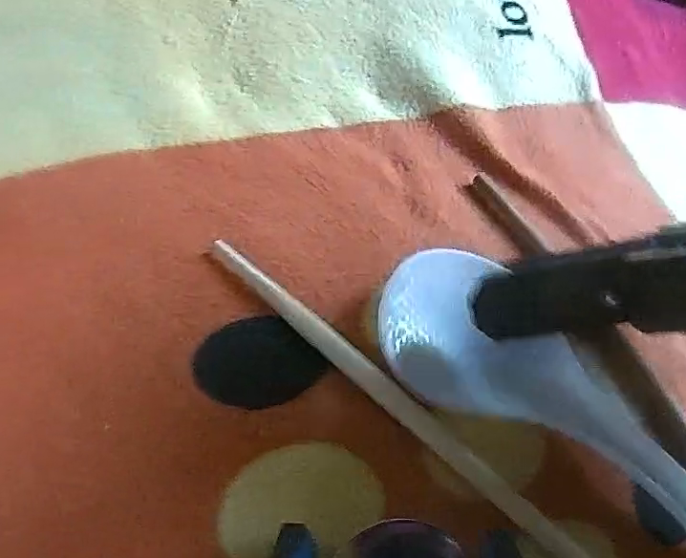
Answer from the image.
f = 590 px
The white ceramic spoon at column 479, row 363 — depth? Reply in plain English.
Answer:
The camera sees the white ceramic spoon at column 479, row 363 at a depth of 15.6 cm.
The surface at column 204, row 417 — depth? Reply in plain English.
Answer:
The camera sees the surface at column 204, row 417 at a depth of 13.8 cm.
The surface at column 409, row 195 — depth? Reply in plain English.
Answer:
The camera sees the surface at column 409, row 195 at a depth of 20.9 cm.
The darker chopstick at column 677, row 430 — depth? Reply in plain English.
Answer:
The camera sees the darker chopstick at column 677, row 430 at a depth of 16.5 cm.
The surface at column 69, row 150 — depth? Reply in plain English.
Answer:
The camera sees the surface at column 69, row 150 at a depth of 18.1 cm.
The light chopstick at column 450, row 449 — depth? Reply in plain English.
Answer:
The camera sees the light chopstick at column 450, row 449 at a depth of 14.3 cm.
